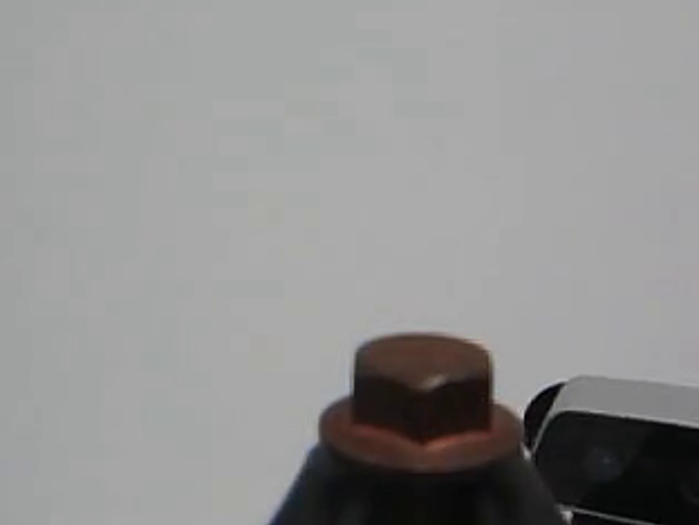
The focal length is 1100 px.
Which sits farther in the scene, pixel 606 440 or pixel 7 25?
pixel 7 25

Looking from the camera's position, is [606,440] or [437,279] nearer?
[606,440]

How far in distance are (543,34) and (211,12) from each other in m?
0.214

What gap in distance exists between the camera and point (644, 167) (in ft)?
2.144

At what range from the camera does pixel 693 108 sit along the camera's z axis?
0.640 m

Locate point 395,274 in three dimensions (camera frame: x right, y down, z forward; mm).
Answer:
(30, 8, 708)

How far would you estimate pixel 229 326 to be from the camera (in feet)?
2.455

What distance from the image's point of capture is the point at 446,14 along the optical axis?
26.40 inches

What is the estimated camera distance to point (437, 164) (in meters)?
0.688

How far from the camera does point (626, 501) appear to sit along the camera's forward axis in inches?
8.82

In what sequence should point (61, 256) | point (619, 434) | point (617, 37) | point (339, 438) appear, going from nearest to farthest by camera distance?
point (339, 438) < point (619, 434) < point (617, 37) < point (61, 256)

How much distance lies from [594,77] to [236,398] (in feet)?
1.045

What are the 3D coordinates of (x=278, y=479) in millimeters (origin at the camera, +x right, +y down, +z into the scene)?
(-47, 146, 759)

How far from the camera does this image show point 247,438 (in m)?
0.760

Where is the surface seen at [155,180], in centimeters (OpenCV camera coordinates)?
(-12.9, -5.5, 74.3)

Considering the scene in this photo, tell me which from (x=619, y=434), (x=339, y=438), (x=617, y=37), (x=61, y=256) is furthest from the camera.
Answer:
(x=61, y=256)

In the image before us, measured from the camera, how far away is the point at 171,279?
0.753 metres

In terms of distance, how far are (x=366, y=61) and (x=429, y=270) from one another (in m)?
0.138

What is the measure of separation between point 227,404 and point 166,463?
6.2cm

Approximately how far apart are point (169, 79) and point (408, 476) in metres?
0.656

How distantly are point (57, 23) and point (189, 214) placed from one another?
154 millimetres

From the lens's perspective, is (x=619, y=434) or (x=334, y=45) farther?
(x=334, y=45)

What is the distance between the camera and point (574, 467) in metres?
0.227
